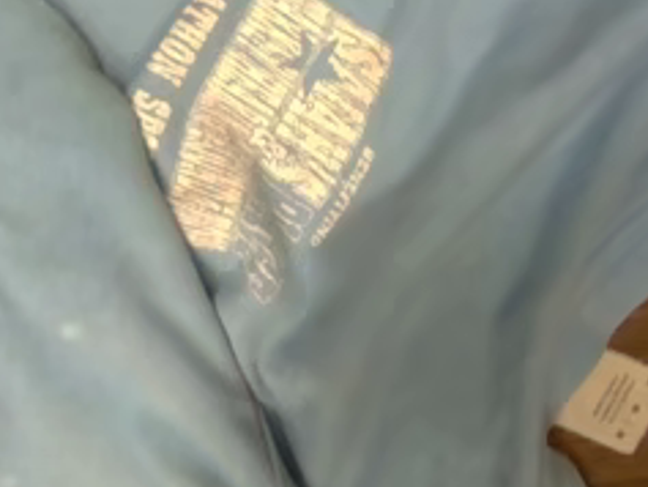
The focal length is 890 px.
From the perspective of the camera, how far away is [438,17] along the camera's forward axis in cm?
27.0

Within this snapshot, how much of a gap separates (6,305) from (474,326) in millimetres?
151

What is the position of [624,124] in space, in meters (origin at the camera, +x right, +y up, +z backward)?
(0.079, 0.032, -0.269)

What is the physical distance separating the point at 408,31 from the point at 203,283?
0.10 meters

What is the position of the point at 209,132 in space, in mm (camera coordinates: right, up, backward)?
(-36, 34, -279)

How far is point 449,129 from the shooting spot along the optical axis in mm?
273

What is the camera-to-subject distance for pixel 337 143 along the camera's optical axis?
0.28m

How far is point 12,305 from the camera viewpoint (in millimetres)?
288

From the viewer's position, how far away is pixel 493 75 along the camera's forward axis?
10.65 inches

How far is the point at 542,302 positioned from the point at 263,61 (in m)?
0.11

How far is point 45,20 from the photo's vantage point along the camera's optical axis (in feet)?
0.91

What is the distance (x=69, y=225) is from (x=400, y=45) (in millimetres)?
115

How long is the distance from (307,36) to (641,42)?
0.09 m

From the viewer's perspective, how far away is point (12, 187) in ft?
0.93

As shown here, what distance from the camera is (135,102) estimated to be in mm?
280

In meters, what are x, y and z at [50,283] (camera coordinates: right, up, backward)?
(-0.091, -0.013, -0.286)

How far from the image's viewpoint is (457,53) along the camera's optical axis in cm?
27.1

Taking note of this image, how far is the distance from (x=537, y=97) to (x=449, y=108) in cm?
2.3
